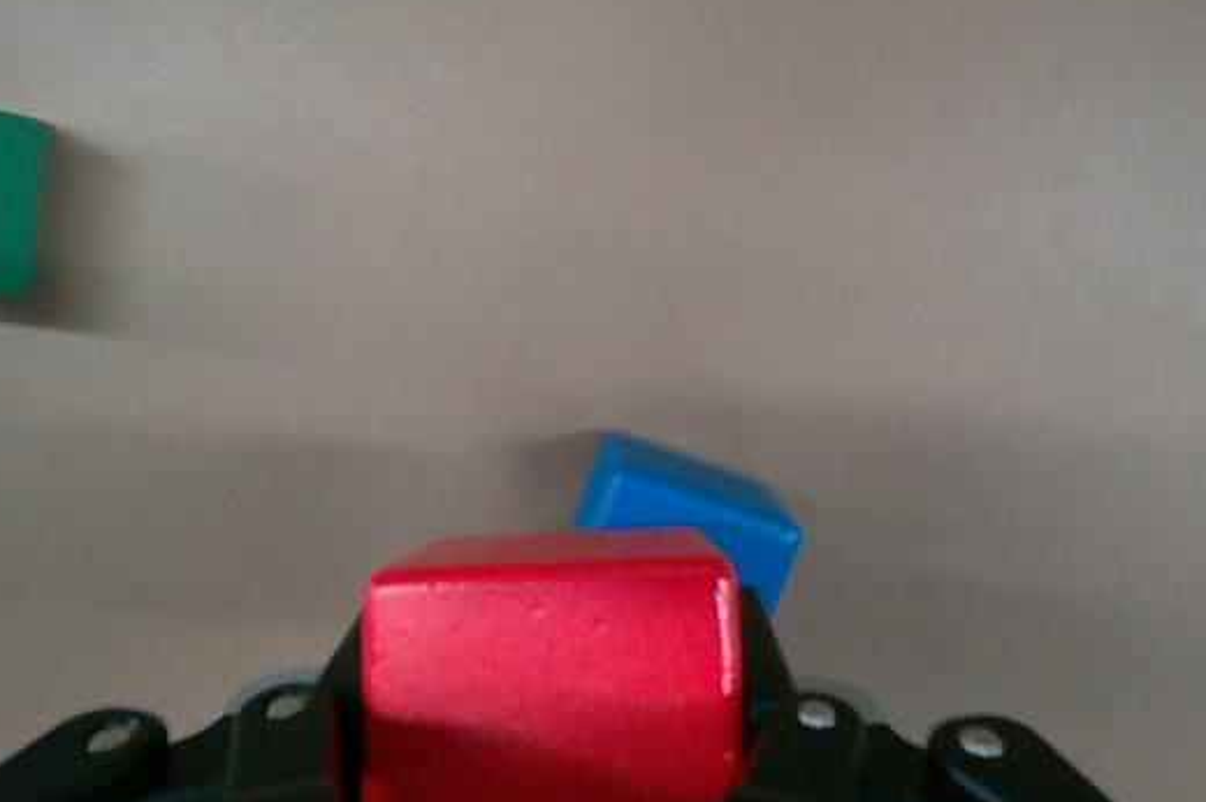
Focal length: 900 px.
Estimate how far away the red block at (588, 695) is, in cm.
12.5
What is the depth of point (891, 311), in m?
0.269
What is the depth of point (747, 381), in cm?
26.8
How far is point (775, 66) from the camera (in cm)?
26.2
